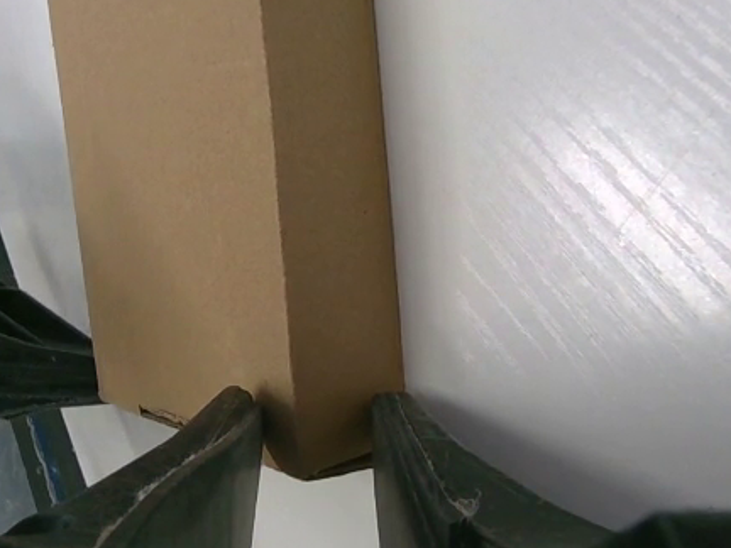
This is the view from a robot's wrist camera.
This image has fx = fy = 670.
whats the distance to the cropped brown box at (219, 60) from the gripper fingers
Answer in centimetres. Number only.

7.8

